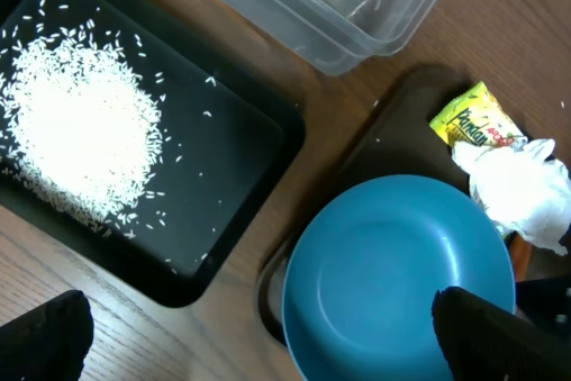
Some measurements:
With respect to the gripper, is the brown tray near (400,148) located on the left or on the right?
Right.
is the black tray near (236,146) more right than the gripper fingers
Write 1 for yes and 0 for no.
0
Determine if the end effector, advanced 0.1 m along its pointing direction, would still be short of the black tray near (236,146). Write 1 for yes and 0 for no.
1
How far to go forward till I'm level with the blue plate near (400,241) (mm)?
210 mm.
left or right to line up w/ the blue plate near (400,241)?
Right.
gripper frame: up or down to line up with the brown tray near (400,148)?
Down.
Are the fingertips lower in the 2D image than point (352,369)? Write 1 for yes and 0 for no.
0.
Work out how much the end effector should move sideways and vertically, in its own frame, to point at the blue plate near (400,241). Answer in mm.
Right: 132 mm; down: 129 mm.
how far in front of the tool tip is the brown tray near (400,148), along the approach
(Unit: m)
0.253 m.
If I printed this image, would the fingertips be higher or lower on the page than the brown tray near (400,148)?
Lower.
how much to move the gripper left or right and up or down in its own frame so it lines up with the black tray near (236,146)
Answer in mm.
Left: 21 mm; down: 44 mm.
